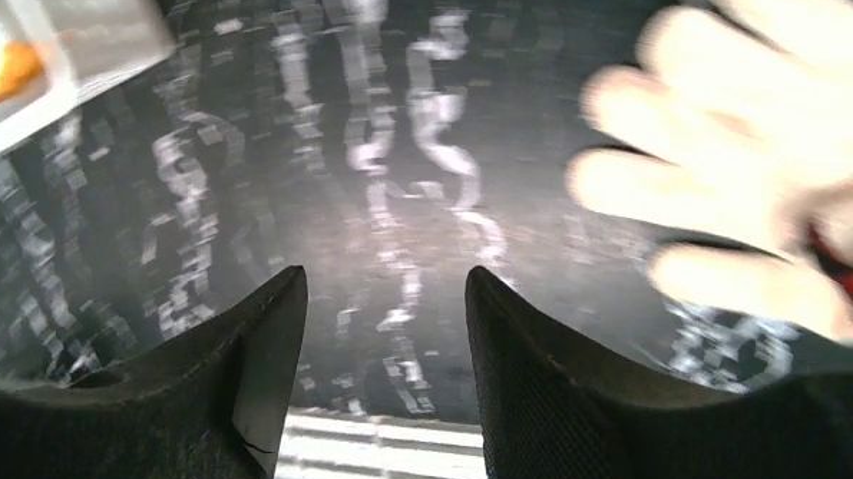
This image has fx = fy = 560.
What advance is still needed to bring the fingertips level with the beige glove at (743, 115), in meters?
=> 0.097 m.
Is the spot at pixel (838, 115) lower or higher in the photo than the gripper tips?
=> Higher.
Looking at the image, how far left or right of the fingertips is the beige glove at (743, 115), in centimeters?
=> 14.7 cm right.
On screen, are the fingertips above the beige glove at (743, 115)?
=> No.
